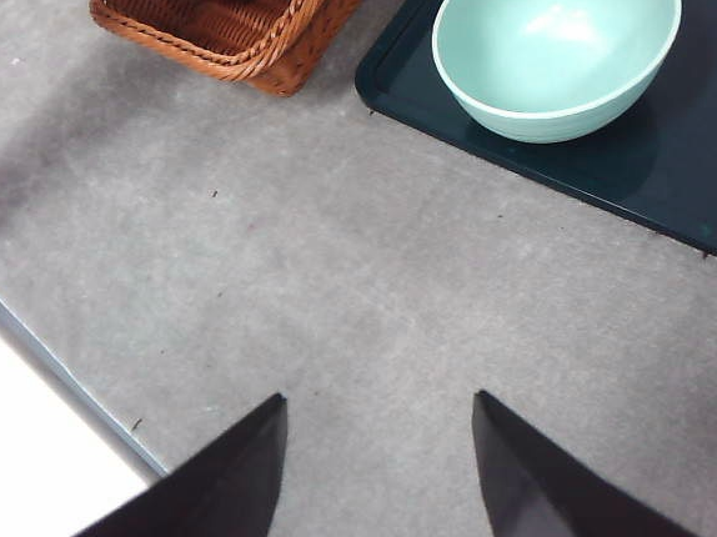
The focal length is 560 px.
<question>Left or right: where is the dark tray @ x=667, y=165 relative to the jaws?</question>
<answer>Right</answer>
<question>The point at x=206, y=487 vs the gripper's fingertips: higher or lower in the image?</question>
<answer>Lower</answer>
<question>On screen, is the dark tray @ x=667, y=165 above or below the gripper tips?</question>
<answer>Above</answer>
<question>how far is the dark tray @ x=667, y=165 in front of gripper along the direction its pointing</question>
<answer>19.3 cm</answer>
